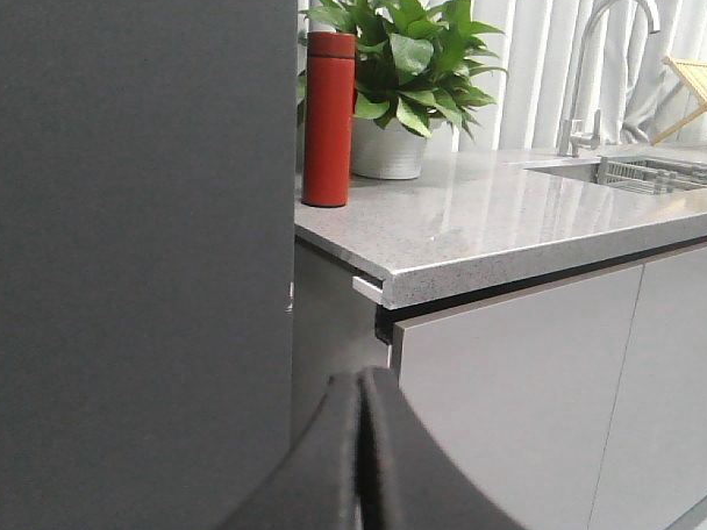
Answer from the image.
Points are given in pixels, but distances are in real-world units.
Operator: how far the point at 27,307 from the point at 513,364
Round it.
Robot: 58 centimeters
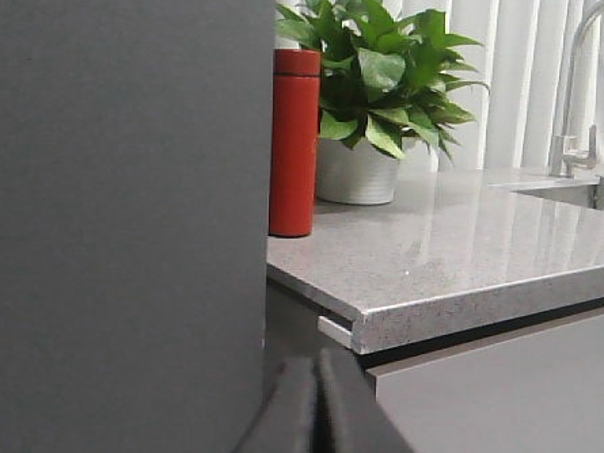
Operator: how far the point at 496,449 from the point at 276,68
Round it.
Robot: 52 centimeters
